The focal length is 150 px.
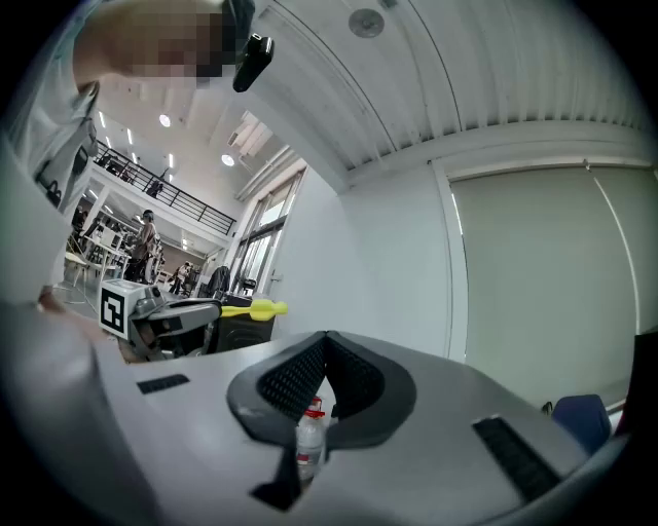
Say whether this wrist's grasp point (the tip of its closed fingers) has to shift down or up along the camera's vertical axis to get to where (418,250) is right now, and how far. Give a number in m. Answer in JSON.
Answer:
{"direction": "up", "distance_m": 0.121}

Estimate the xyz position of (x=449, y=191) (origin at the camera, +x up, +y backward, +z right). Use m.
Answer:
(0.567, -1.052, 1.022)

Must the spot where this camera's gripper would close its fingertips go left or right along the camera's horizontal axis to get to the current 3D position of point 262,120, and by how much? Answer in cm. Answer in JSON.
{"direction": "left", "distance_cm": 63.3}

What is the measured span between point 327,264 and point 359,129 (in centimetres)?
150.6

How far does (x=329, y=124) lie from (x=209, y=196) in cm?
609.8

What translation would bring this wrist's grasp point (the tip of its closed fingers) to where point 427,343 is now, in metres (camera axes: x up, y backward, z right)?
(-0.493, -0.722, 0.643)

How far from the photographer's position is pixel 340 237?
1686 millimetres

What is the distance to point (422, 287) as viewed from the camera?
3.260 feet

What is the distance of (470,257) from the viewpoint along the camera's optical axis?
3.163 ft

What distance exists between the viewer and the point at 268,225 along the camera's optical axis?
12.571ft

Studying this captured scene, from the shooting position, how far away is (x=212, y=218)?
17.443ft

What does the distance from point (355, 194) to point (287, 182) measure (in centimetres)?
375.4

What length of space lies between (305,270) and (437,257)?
1371mm

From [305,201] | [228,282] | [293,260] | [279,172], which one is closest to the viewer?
[293,260]

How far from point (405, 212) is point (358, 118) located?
3.528ft

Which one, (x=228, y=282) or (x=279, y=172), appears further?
(x=279, y=172)

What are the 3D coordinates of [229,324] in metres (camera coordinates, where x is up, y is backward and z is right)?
(-0.517, -1.059, -0.779)

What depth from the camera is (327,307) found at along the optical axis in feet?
4.73

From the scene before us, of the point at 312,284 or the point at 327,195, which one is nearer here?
the point at 312,284

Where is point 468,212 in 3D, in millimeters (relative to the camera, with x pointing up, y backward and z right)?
(415, -1071, 1239)

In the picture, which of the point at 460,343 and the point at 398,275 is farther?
the point at 398,275

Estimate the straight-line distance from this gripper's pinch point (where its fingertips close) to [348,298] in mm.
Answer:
1281

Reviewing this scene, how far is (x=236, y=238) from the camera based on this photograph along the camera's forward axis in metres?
5.24

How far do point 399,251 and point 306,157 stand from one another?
4.611ft

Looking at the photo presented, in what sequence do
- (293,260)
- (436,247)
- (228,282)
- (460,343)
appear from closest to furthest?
(460,343), (436,247), (293,260), (228,282)

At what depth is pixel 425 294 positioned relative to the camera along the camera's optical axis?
96.2cm

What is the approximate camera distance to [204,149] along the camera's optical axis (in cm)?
452.5
